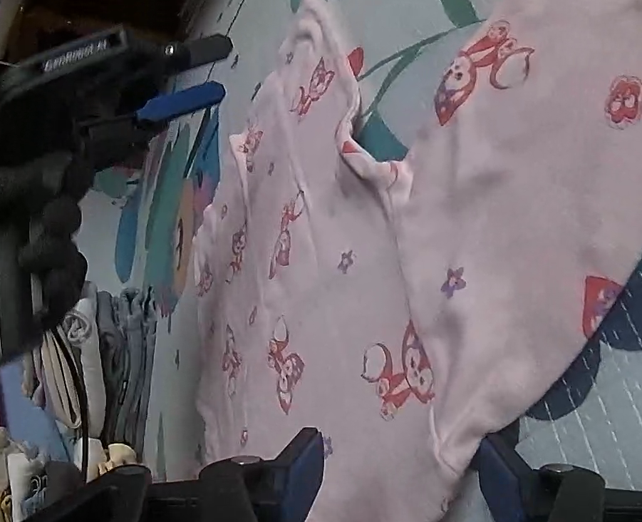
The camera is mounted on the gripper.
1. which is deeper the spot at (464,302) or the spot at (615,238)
the spot at (464,302)
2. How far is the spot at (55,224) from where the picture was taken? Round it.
roughly 24 cm
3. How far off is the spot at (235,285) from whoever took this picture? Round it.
roughly 39 cm
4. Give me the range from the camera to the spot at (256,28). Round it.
roughly 51 cm
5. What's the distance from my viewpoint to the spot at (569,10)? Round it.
roughly 15 cm
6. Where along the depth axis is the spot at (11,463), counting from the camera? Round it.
roughly 59 cm
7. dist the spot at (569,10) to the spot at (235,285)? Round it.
roughly 30 cm
